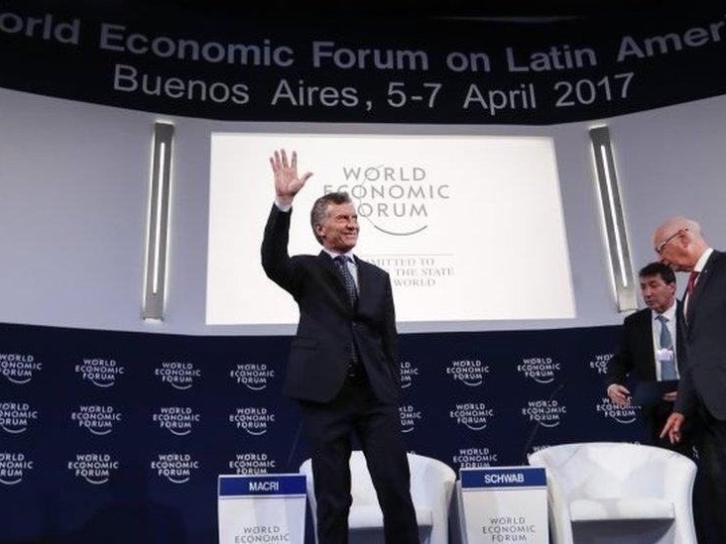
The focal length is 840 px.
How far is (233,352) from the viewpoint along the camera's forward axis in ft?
16.4

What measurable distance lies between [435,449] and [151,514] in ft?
5.42

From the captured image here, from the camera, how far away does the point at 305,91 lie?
19.0 feet

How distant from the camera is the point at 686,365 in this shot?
3524mm

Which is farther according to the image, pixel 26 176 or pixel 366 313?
pixel 26 176

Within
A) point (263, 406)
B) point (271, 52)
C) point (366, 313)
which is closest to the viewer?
point (366, 313)

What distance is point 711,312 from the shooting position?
3.40 m

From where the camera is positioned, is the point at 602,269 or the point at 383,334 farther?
the point at 602,269

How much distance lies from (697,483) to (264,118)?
3436 mm

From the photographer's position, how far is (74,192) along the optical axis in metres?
5.10

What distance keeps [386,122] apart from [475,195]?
816 mm

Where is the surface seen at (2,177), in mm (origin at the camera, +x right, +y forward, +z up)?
(-2135, 4963, 558)

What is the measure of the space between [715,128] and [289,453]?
3.46 meters

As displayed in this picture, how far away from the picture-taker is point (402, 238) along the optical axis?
5394mm

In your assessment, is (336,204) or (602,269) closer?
(336,204)

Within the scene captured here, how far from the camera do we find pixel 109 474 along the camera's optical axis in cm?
457

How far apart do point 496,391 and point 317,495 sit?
2258 mm

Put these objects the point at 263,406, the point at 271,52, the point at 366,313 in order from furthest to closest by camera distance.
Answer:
1. the point at 271,52
2. the point at 263,406
3. the point at 366,313

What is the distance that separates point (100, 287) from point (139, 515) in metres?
1.34

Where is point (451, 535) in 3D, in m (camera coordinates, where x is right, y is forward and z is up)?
(0.42, 4.03, -1.26)

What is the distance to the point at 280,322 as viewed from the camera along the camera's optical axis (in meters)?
5.10

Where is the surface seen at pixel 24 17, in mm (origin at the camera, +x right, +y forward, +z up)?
(-2195, 5431, 1652)

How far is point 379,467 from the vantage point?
10.0 feet
